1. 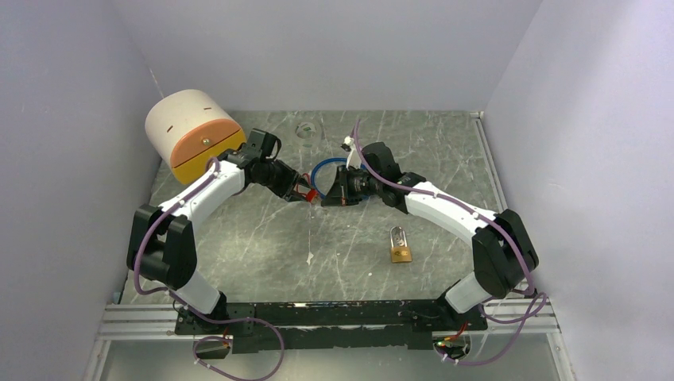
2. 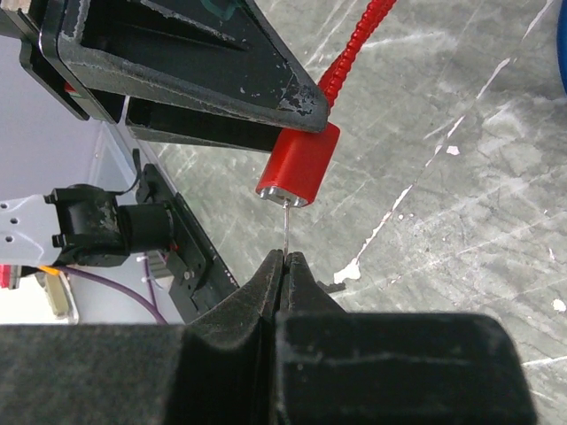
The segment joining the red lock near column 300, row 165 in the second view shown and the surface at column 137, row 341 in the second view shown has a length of 11 cm.
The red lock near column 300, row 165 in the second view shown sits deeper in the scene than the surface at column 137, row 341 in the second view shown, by 11 cm.
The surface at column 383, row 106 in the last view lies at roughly 29 cm from the camera.
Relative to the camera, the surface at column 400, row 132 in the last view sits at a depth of 28 cm.
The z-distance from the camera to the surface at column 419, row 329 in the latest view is 3 cm.
